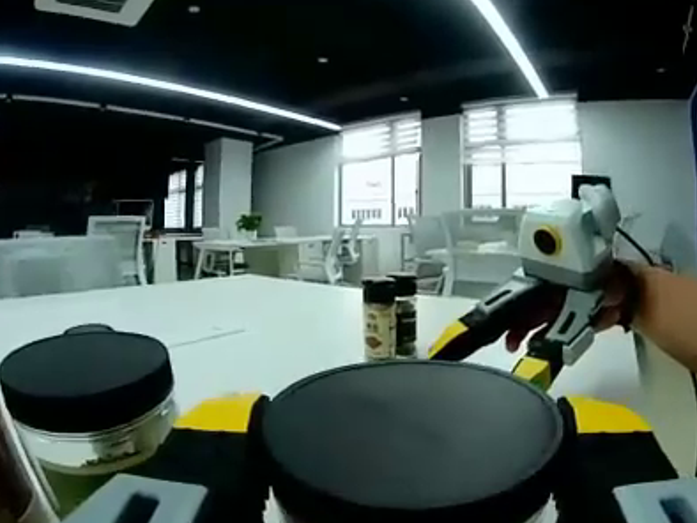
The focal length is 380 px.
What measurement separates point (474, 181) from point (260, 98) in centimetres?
303.3

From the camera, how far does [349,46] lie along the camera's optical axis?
3.124 metres

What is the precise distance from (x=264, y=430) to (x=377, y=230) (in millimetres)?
5447

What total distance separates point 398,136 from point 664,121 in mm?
3728

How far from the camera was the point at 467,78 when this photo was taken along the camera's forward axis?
378.7cm

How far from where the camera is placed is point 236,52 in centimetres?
307.5

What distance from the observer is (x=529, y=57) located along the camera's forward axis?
2.959m

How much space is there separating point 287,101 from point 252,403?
5077 millimetres

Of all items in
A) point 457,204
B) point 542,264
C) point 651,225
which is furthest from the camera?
point 457,204

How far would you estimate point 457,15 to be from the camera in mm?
2476

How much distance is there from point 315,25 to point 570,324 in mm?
3236

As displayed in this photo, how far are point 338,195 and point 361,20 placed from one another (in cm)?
345.6

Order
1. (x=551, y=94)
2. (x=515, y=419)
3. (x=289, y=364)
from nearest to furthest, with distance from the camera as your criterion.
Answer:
(x=515, y=419), (x=289, y=364), (x=551, y=94)

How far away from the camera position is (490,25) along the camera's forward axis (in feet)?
7.797

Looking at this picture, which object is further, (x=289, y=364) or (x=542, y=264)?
(x=289, y=364)

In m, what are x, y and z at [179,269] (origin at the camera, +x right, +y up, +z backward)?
(-2.649, -0.161, -5.413)

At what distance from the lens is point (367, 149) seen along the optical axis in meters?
5.652

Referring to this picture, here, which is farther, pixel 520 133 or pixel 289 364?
pixel 520 133

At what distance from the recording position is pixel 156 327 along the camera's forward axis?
590mm

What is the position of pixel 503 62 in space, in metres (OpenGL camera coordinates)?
(1.596, 2.113, -3.302)

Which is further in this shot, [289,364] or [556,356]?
[289,364]

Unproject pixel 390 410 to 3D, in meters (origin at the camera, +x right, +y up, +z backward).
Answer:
(0.010, -0.040, -0.093)

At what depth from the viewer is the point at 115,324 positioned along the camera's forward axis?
0.590 m
